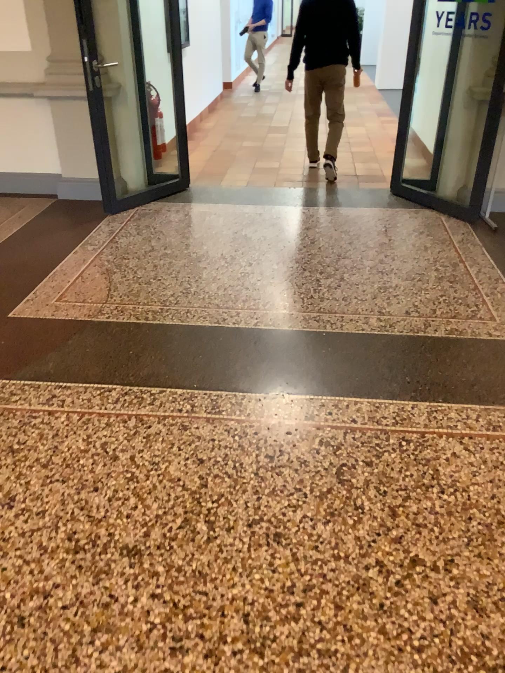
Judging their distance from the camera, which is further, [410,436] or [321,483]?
[410,436]

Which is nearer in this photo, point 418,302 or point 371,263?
point 418,302

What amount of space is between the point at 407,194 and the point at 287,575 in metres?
3.79

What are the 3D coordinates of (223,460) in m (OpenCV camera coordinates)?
(-0.10, 0.47, 2.01)

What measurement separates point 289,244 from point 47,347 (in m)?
1.80

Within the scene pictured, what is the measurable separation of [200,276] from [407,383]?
149cm

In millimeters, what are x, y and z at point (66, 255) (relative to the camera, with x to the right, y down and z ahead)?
(-1227, -491, 3678)

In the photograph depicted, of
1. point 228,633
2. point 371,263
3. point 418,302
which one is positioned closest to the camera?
point 228,633

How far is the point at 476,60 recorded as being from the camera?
403 cm

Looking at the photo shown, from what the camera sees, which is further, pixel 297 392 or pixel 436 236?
pixel 436 236

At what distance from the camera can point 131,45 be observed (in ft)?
14.3

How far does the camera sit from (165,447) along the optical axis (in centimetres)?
207

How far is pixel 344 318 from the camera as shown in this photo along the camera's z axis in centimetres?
293

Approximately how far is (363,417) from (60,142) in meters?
3.66

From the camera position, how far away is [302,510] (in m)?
1.81

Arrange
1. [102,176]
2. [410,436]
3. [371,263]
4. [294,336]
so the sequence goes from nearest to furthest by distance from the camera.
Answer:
[410,436] < [294,336] < [371,263] < [102,176]

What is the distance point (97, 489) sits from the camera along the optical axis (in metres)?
1.89

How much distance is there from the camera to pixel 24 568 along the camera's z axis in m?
1.64

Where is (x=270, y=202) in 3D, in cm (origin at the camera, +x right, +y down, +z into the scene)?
(16, -104, 457)

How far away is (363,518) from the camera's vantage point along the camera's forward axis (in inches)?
70.2

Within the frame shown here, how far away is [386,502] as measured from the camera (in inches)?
72.5

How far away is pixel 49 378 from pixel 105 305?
0.70m

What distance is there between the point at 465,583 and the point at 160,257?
8.69 feet
